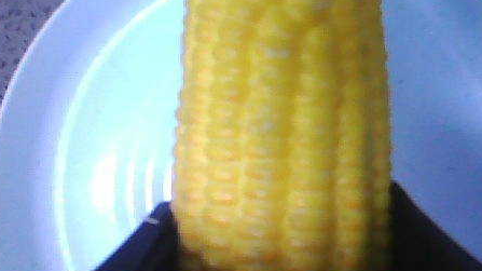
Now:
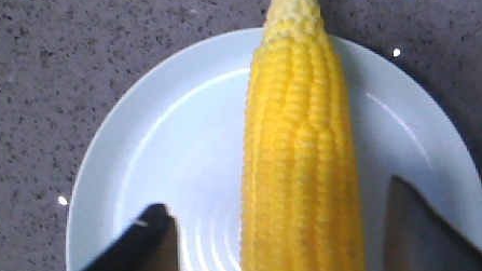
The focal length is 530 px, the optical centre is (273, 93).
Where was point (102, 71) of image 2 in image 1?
out of view
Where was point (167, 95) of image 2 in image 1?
[131, 0]
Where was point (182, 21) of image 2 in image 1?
out of view
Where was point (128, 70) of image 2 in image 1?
out of view
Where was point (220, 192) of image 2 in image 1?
hidden
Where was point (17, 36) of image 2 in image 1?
out of view
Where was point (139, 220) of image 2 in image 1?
on the gripper
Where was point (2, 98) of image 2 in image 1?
out of view
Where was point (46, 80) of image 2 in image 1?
out of view
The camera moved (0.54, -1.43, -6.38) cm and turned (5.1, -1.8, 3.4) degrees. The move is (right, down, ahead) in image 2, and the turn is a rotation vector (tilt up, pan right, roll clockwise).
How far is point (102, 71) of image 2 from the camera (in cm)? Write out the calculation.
Match in image 1: out of view, so can't triangulate
Estimated depth ≈ 27.6 cm
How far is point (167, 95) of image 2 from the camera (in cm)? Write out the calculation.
Match in image 1: (131, 0)
Lens distortion: small
Corrected for the turn = (131, 0) rotated by (-5.1, 1.8, -3.4) degrees = (146, 56)
Parallax in y = 56 - 95 = -39 px
Pixels from centre = 56 - 93 = -37 px
Depth = (focal length × move down - pixels from centre × move ahead) / parallax = (530 × (-1.43) - (-37) × (-6.38)) / (-39) = (-757.9 - 236.06) / (-39) = -993.96 / (-39) = 25.5 cm
